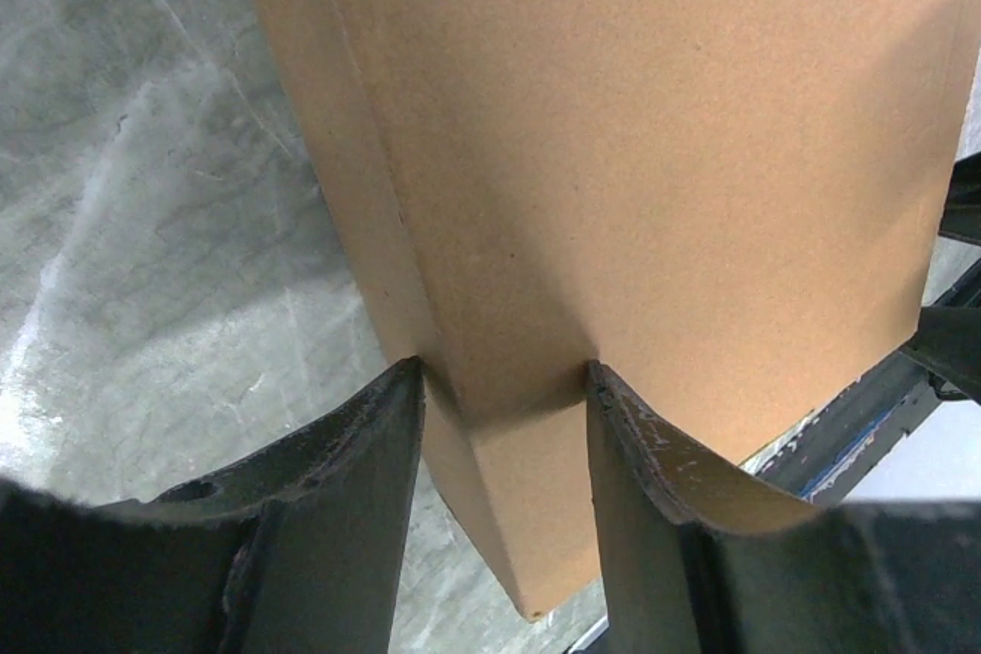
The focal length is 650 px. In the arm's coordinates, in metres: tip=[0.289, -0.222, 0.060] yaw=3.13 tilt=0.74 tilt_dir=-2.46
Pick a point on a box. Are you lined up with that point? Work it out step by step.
Box: at (632, 122)
Where the gripper would land if lowered vertically: (504, 374)
Gap right in the picture: about 0.022 m
Gap up in the picture: about 0.056 m
Picture right, in the arm's axes = (cos(yaw), sin(yaw)) = (cos(3.13), sin(3.13)) = (-1.000, 0.012)
Picture up, in the arm's axes = (-sin(yaw), cos(yaw)) = (-0.012, -1.000)
Move = gap right * picture right + gap up * picture up = 0.022 * (-1.000, 0.012) + 0.056 * (-0.012, -1.000) = (-0.023, -0.056) m
Goal = tip + move = (0.289, -0.222) + (-0.023, -0.056) = (0.266, -0.278) m
Distance to move = sqrt((-0.023)^2 + (-0.056)^2) = 0.061 m
Lined up (within 0.02 m)? 0.061 >= 0.02, so no
